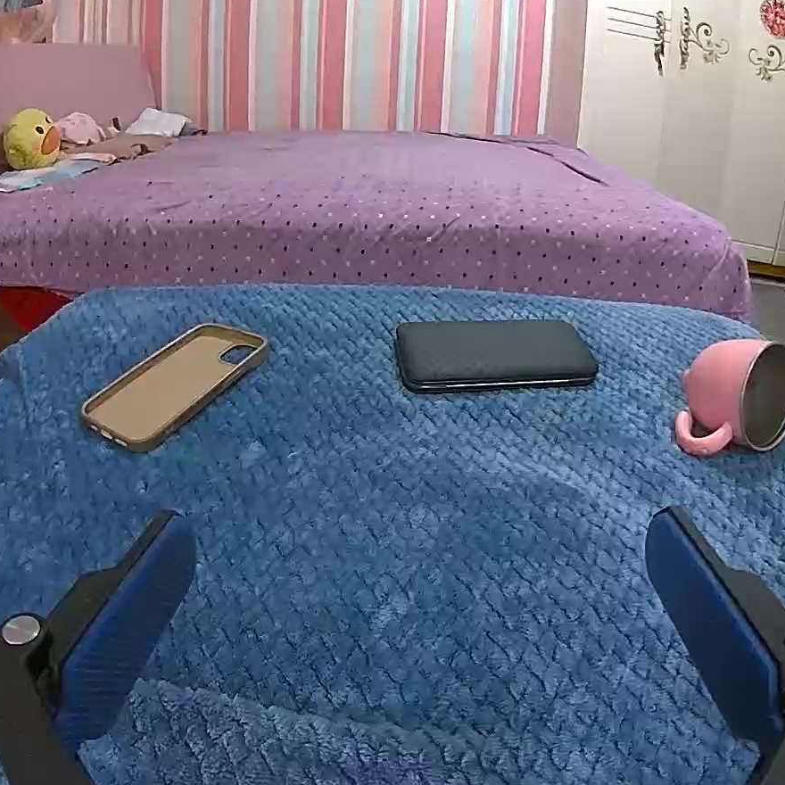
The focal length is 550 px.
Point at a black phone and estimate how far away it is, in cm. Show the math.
Pixel: (440, 355)
Edge pixels: (396, 358), (592, 353)
Size in pixels = √((592 − 396)² + (358 − 353)²) = 196 px
Physical size ≈ 15.5 cm
Depth = focal length × physical size ÷ size in pixels = 550 × 15.5 ÷ 196 = 43.5 cm
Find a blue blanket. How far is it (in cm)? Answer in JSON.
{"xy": [419, 706], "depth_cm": 18.9}
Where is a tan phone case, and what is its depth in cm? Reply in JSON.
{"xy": [157, 395], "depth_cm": 35.9}
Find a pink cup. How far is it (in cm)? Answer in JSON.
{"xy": [741, 384], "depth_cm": 31.7}
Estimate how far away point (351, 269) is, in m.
1.04
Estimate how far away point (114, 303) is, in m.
0.47
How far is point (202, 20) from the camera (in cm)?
239.3
